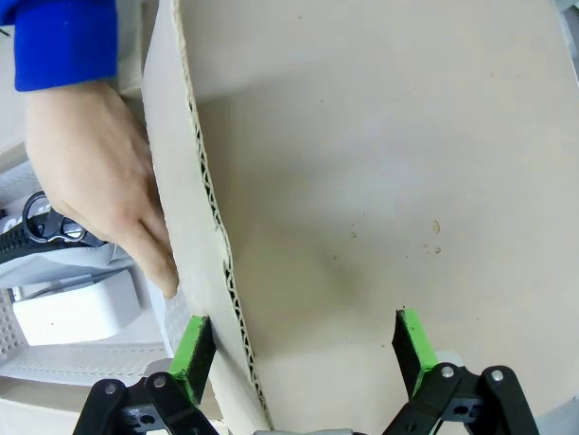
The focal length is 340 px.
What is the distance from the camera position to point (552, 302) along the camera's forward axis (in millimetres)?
286

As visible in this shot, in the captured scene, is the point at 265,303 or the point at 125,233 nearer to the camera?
the point at 125,233

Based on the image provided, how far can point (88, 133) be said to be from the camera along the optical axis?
0.617 ft

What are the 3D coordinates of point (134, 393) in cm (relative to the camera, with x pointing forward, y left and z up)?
(9.1, 4.9, -5.6)

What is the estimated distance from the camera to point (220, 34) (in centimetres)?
29.0

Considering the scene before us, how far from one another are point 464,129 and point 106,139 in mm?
292

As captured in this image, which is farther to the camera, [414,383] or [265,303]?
[265,303]

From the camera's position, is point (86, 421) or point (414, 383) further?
point (414, 383)

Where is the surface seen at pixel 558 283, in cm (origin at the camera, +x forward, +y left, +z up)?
(28.4, -29.1, -7.0)

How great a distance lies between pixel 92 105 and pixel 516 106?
14.23 inches

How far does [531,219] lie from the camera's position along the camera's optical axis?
28.1 cm

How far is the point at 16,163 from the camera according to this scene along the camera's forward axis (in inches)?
9.89

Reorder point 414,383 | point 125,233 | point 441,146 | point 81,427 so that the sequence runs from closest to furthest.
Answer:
1. point 81,427
2. point 414,383
3. point 125,233
4. point 441,146

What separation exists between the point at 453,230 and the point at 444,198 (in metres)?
0.031

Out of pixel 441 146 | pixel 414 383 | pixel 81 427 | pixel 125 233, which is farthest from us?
pixel 441 146

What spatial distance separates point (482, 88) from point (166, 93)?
0.936 feet

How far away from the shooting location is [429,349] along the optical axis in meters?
0.106

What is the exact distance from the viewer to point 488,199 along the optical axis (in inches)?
11.18

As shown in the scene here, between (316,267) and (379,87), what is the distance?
0.561 feet

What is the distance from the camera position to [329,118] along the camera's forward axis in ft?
0.951

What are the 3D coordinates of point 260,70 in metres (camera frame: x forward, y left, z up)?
(0.291, 0.026, 0.133)

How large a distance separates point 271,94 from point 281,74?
0.067 feet

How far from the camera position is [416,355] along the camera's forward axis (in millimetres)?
104
